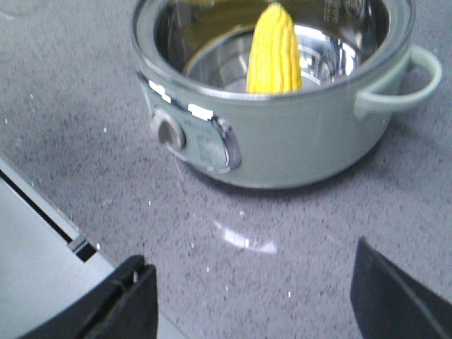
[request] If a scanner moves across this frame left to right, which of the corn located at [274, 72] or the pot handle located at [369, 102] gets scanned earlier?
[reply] The corn
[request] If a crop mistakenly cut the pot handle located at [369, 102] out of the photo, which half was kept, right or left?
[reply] Left
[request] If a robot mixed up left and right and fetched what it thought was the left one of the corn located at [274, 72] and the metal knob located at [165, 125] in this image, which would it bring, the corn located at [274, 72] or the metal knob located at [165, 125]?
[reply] The corn
